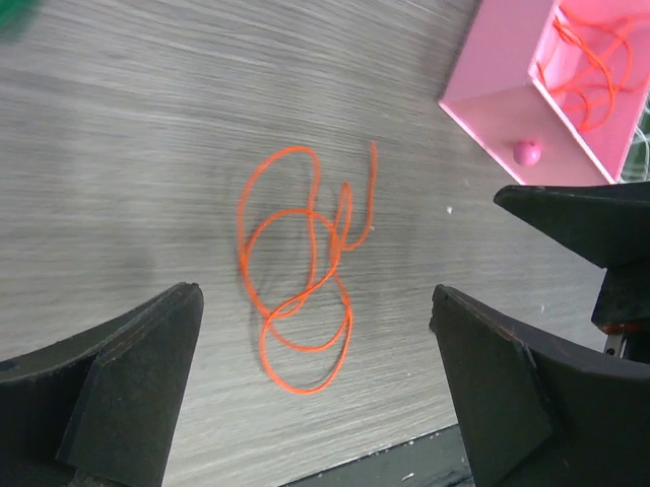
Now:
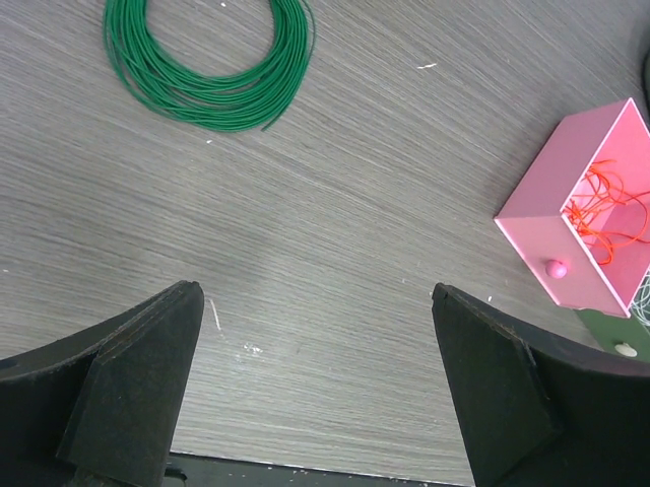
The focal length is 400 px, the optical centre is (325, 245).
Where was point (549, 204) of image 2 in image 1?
[512, 67]
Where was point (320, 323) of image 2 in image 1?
[225, 318]
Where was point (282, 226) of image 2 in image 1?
[116, 201]
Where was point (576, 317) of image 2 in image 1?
hidden
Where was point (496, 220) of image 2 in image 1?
[441, 104]
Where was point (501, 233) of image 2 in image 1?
[450, 121]
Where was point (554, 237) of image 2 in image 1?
[522, 114]
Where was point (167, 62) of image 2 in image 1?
out of view
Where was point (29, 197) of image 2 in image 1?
out of view
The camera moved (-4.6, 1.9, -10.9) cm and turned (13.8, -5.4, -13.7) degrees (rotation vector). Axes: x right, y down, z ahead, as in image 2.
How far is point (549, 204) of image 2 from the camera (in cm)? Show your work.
Match in image 1: (512, 67)
Lens distortion: small
With the camera's turn undone = (512, 67) rotated by (-13.8, 5.4, 13.7) degrees = (573, 218)
Parallax in x = 573 - 549 = 24 px
Pixels from centre = 573 - 325 = 248 px
Depth = (focal length * move right - pixels from centre * move ahead) / parallax = (400 * (-4.6) - 248 * (-10.9)) / 24 = (-1840 - (-2703.2)) / 24 = 863.2 / 24 = 36.0 cm
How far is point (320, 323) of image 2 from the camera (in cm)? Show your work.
Match in image 1: (225, 318)
Lens distortion: small
With the camera's turn undone = (225, 318) rotated by (-13.8, 5.4, 13.7) degrees = (232, 397)
Parallax in x = 232 - 320 = -88 px
Pixels from centre = 232 - 325 = -93 px
Depth = (focal length * move right - pixels from centre * move ahead) / parallax = (400 * (-4.6) - (-93) * (-10.9)) / (-88) = (-1840 - 1013.7) / (-88) = -2853.7 / (-88) = 32.4 cm
